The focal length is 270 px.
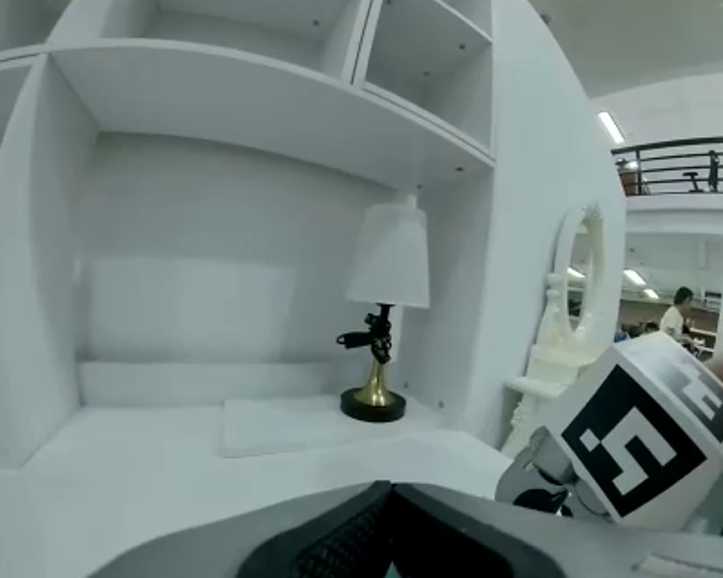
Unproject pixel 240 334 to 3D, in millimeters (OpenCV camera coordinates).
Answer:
(-247, 85, 531)

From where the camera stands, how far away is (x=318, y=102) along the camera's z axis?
0.38 meters

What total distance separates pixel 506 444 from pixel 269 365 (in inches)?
37.69

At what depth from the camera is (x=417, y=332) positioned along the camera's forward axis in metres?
0.60

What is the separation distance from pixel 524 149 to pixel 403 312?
818 mm

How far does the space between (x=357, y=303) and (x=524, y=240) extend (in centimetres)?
70.1

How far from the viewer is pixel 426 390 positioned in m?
0.55

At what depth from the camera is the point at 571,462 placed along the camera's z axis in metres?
0.10

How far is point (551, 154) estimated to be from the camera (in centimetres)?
101.6

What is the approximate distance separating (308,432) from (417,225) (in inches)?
15.27

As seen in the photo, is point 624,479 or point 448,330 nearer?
point 624,479

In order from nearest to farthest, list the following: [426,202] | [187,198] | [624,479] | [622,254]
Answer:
[624,479], [187,198], [426,202], [622,254]

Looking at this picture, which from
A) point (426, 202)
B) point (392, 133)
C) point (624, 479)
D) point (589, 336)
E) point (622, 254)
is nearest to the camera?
point (624, 479)

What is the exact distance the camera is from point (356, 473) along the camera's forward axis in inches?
11.70

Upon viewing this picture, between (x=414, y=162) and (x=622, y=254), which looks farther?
(x=622, y=254)

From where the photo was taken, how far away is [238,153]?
52.6 centimetres

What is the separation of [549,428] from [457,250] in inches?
18.00

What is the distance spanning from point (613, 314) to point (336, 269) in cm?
203.4

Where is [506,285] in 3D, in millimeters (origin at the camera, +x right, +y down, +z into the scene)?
(498, -28, 881)

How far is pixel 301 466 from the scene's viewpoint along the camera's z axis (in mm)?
304

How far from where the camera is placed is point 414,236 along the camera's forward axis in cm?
46.9

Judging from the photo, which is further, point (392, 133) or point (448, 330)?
point (448, 330)

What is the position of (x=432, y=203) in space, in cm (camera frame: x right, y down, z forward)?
(15.8, -19.9, 62.0)
